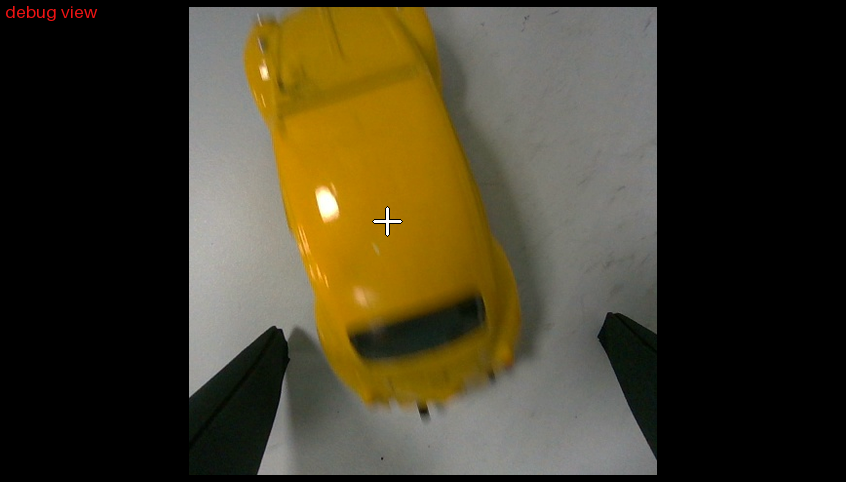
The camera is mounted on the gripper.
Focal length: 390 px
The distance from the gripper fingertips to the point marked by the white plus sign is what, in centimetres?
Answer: 3.9 centimetres.
